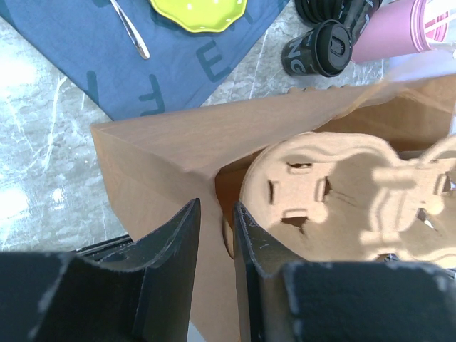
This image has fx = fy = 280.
(1) Which side, right or left, should the arm veer to avoid clipping the blue placemat at (80, 35)?
Solution: right
(2) If this photo were rotated 90 degrees counterclockwise, would the blue placemat at (80, 35) end up nearer the bottom or top?
Solution: bottom
